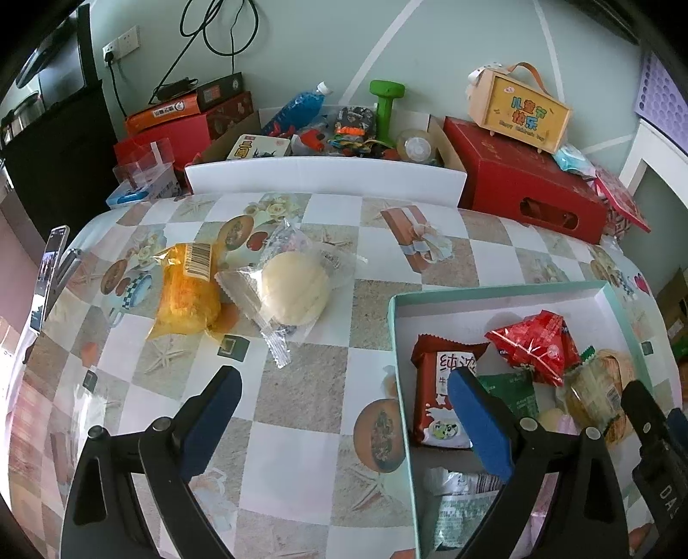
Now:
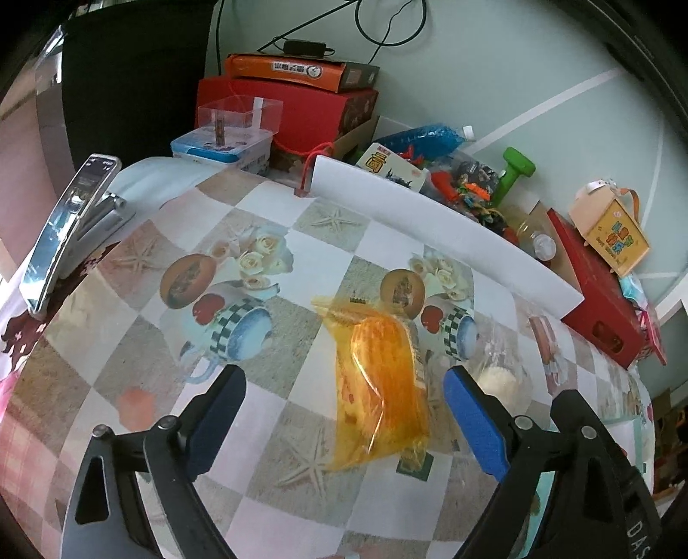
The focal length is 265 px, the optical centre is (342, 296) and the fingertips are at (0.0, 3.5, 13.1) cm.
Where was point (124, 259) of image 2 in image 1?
[80, 278]
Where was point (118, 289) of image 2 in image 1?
[79, 295]
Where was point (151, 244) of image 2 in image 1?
[94, 266]
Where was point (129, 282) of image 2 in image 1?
[84, 290]
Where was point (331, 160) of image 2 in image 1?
[194, 166]
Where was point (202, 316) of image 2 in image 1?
[119, 291]
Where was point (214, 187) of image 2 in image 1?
[127, 218]
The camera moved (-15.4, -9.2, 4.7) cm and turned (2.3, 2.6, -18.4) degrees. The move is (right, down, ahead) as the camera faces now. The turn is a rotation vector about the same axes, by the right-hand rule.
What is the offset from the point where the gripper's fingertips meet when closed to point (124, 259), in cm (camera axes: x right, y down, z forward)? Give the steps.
In image 1: (80, 278)
Lens distortion: too large to triangulate
Depth by eye: about 15.2 cm
Right of the camera: about -16.8 cm
Down from the camera: about -2.8 cm
Offset = (right, down, depth) - fingertips = (-16.8, -2.8, 15.2) - (0.0, 3.5, 13.1) = (-16.8, -6.3, 2.1) cm
Between the fingers? no
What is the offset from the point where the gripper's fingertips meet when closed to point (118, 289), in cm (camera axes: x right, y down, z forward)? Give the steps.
In image 1: (79, 295)
Lens distortion: too large to triangulate
Depth by eye: about 14.5 cm
Right of the camera: about -16.7 cm
Down from the camera: about -0.5 cm
Offset = (right, down, depth) - fingertips = (-16.7, -0.5, 14.5) - (0.0, 3.5, 13.1) = (-16.7, -4.0, 1.4) cm
Between the fingers? no
